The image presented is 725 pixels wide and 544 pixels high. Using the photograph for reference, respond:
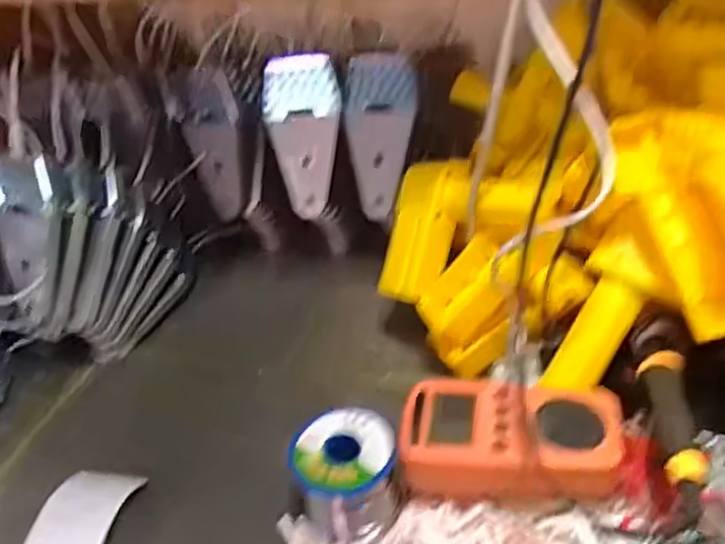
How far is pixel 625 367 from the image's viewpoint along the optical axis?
454 mm

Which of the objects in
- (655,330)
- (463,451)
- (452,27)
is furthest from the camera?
(452,27)

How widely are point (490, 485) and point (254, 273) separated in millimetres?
374

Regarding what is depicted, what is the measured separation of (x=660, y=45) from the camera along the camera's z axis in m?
0.45

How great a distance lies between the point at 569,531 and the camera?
403 mm

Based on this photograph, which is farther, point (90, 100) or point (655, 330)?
point (90, 100)

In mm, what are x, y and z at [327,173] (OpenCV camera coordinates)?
(-32, -90, 619)

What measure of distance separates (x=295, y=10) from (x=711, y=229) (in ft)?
1.44

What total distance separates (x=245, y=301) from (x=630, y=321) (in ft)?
1.21

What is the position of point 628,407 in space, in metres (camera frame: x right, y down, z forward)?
(0.178, 0.091, 0.456)

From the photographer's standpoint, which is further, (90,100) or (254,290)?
(254,290)

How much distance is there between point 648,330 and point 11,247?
18.88 inches

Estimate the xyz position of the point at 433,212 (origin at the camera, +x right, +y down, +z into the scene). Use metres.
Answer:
(0.054, -0.046, 0.521)

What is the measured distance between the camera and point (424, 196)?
0.53 meters

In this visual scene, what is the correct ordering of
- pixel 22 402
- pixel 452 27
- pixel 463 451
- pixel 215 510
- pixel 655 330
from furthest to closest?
pixel 452 27 → pixel 22 402 → pixel 215 510 → pixel 655 330 → pixel 463 451

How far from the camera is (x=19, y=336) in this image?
1.926ft

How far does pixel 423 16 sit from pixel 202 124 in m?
0.24

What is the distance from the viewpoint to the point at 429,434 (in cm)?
41.4

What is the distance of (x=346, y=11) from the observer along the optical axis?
2.194 ft

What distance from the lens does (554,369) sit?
18.17 inches

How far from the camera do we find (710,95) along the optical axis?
1.440ft

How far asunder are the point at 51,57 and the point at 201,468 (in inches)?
14.93

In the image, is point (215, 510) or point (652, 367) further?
point (215, 510)
